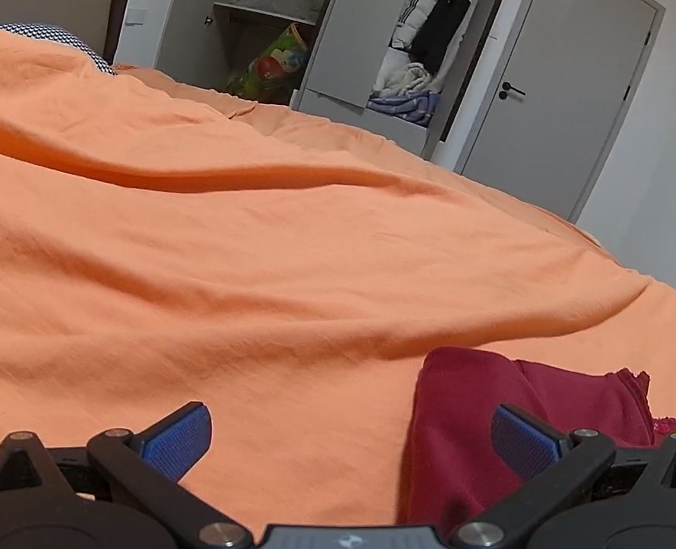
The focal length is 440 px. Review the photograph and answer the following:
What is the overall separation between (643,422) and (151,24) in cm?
276.2

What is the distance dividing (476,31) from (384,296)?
100.09 inches

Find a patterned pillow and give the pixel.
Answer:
(51, 37)

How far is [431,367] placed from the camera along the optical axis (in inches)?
9.53

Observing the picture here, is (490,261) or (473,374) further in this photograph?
(490,261)

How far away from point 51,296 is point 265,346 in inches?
4.60

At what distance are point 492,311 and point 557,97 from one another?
104.69 inches

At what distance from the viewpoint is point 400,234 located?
0.434m

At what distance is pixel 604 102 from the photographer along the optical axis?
229.9 centimetres

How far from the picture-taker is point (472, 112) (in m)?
2.532

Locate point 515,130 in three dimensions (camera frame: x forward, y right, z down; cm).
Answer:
(252.5, 110.8, -91.9)

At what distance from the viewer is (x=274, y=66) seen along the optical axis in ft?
8.749

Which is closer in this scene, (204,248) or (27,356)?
(27,356)

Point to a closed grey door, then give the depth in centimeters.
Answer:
(562,85), 233.2 centimeters

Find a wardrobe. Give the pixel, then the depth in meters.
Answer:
(348, 8), 2.376 meters

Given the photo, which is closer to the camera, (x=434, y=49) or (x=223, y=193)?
(x=223, y=193)

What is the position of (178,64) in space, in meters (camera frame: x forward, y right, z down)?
(2.548, -1.055, -1.391)

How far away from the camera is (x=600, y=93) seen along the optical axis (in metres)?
2.280

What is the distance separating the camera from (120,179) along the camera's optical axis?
33.0cm

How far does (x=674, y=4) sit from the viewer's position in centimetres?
184.4
